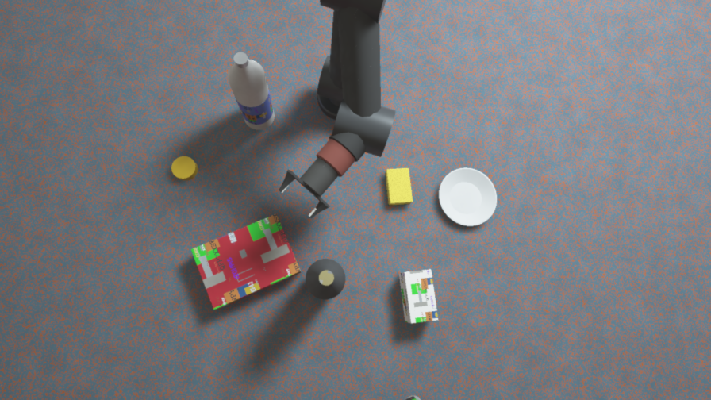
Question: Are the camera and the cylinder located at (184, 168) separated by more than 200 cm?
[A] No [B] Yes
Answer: A

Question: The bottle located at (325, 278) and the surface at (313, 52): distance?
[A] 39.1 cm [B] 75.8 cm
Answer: B

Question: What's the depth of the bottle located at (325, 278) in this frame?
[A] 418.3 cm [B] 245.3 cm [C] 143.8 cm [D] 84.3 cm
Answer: D

